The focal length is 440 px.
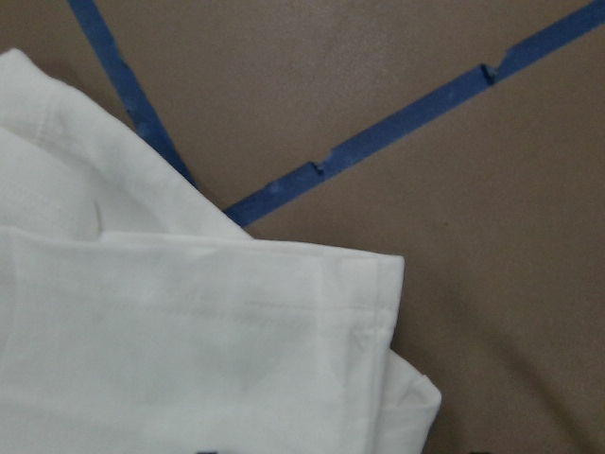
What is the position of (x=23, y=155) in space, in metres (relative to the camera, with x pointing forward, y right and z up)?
(0.164, -0.106, 0.026)

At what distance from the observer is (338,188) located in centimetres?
16.4

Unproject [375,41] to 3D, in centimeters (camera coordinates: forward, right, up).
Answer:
(17.2, 2.8, 7.3)

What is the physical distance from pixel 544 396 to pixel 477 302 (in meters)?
0.038

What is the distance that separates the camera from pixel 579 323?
0.151 metres

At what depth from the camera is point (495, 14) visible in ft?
0.558

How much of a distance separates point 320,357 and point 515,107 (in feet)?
0.382

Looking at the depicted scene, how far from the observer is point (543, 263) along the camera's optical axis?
15.5 cm

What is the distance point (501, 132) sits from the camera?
16.2cm

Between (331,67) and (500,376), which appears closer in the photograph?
(500,376)

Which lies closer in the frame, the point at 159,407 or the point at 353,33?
the point at 159,407

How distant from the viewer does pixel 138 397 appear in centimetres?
15.2

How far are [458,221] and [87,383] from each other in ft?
0.475

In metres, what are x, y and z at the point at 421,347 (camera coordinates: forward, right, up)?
(0.154, 0.041, -0.043)

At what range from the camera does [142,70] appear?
0.178 metres

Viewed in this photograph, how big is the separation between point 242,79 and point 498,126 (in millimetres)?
100

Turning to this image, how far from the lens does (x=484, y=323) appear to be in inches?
6.04

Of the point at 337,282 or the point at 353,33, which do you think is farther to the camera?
the point at 353,33

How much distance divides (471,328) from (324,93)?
103 mm

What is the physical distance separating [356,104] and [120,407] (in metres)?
0.140

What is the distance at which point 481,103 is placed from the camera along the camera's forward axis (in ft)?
0.542
